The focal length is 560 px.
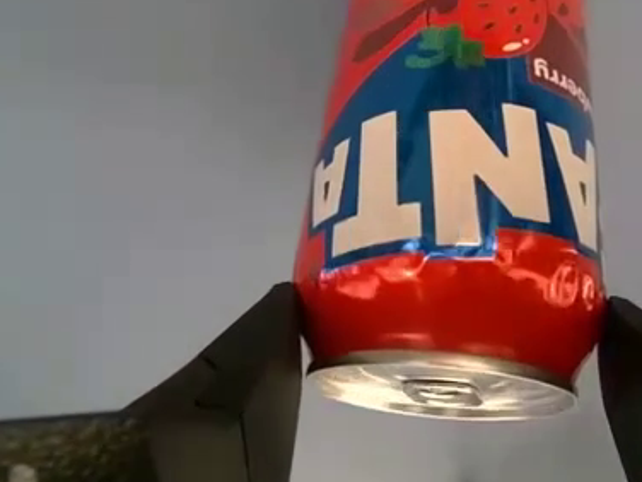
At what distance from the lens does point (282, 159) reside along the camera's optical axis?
0.187 metres

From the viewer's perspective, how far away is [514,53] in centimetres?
9.7

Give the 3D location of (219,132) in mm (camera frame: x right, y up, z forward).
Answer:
(-31, 34, 181)

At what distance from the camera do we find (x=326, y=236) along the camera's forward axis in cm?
9.9

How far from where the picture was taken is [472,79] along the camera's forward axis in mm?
95

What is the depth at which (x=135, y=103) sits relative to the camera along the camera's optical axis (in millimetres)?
174

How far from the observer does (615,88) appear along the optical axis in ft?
0.599

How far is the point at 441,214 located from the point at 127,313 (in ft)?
0.515

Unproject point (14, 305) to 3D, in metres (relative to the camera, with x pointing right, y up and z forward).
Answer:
(-0.103, -0.022, 0.208)

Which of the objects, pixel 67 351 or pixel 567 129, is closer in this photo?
pixel 567 129

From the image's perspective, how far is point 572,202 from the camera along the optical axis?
91 mm

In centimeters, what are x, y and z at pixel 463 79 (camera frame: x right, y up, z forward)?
(2.5, 2.9, 9.6)

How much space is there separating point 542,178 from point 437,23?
3.6 cm

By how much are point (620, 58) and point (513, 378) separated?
0.146 m

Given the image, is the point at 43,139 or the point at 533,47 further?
the point at 43,139

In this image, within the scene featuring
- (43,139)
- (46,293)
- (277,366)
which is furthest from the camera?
(46,293)

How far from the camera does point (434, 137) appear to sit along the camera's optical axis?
93 millimetres

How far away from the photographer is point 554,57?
100 mm

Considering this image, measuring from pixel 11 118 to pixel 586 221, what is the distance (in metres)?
0.161

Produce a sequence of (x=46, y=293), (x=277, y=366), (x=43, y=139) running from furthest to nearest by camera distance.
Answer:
(x=46, y=293), (x=43, y=139), (x=277, y=366)

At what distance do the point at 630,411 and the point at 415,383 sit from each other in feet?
0.117

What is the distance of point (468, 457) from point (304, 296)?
0.718ft

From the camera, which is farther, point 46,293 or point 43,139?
point 46,293
